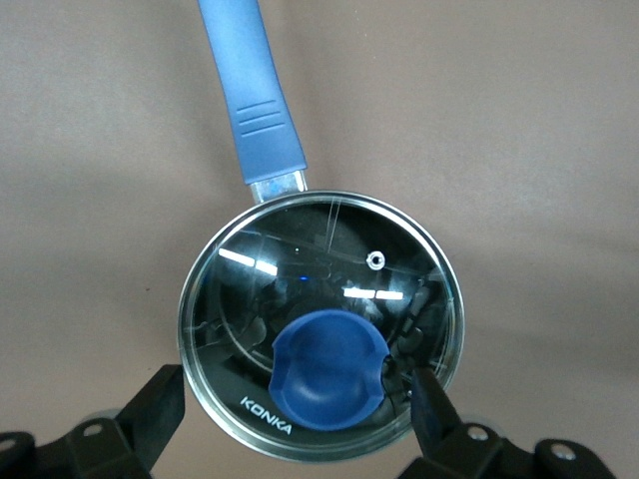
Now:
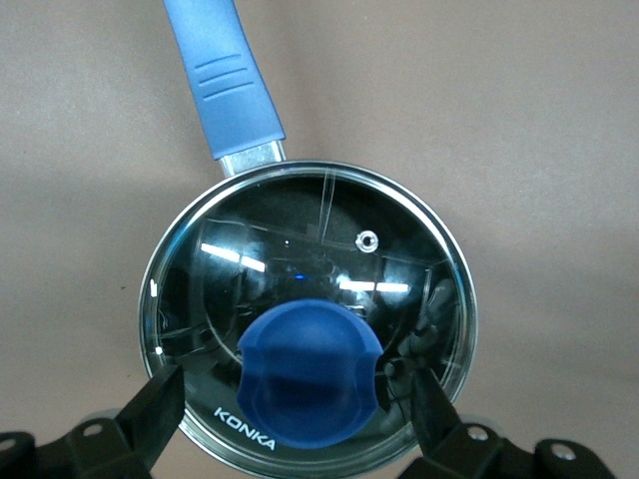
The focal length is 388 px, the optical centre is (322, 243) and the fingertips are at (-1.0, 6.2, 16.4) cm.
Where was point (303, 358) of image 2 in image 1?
[323, 358]
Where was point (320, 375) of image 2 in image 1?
[337, 372]
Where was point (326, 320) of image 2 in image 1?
[344, 327]
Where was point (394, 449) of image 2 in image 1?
[390, 436]
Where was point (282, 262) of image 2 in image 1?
[302, 274]
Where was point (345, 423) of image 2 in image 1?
[354, 412]
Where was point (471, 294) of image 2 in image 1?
[459, 306]
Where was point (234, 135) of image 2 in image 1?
[264, 165]
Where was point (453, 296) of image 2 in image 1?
[445, 308]
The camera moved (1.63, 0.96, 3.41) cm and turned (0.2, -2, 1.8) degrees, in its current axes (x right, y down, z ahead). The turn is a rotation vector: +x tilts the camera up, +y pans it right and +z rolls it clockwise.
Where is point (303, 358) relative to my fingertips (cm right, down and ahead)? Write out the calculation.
In image 1: (323, 358)
Lens distortion: small
Corrected for the turn = (323, 358) rotated by (-0.2, 2, -1.8) degrees = (340, 359)
Disparity in x = 340 - 303 = 37 px
Pixels from centre = 340 - 322 = 18 px
Depth = (focal length * move right - pixels from centre * move ahead) / disparity = (388 * 1.63 - 18 * 3.41) / 37 = (632.44 - 61.38) / 37 = 571.06 / 37 = 15.4 cm
Right of the camera = (x - centre x) * depth / focal length = (303 - 322) * 15.4 / 388 = -0.8 cm
Down from the camera = (y - centre y) * depth / focal length = (358 - 243) * 15.4 / 388 = 4.6 cm
From the fingertips = (right, down, depth) - fingertips = (-0.8, 4.6, 15.4) - (-1.0, 6.2, 16.4) = (0.2, -1.6, -1.0) cm
Between the fingers? maybe
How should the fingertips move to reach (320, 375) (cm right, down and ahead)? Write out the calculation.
In image 1: (337, 372)
Lens distortion: small
Corrected for the turn = (337, 372) rotated by (-0.2, 2, -1.8) degrees = (355, 373)
Disparity in x = 355 - 320 = 35 px
Pixels from centre = 355 - 322 = 33 px
Depth = (focal length * move right - pixels from centre * move ahead) / disparity = (388 * 1.63 - 33 * 3.41) / 35 = (632.44 - 112.53) / 35 = 519.91 / 35 = 14.9 cm
Right of the camera = (x - centre x) * depth / focal length = (320 - 322) * 14.9 / 388 = -0.1 cm
Down from the camera = (y - centre y) * depth / focal length = (375 - 243) * 14.9 / 388 = 5.1 cm
From the fingertips = (right, down, depth) - fingertips = (-0.1, 5.1, 14.9) - (-1.0, 6.2, 16.4) = (0.9, -1.1, -1.5) cm
Between the fingers? maybe
